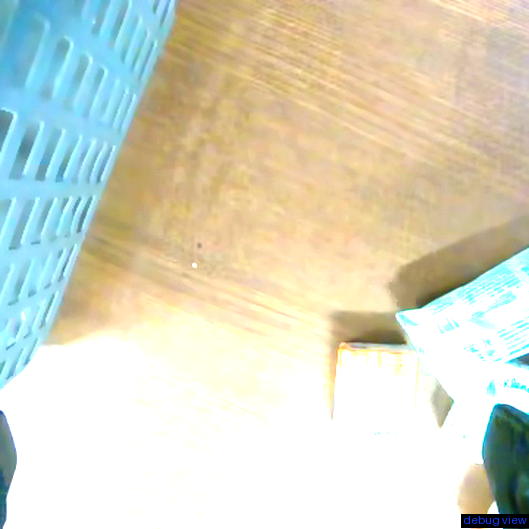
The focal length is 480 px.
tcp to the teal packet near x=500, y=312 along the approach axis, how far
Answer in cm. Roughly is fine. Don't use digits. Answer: Twenty centimetres.
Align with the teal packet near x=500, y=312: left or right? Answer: Right.
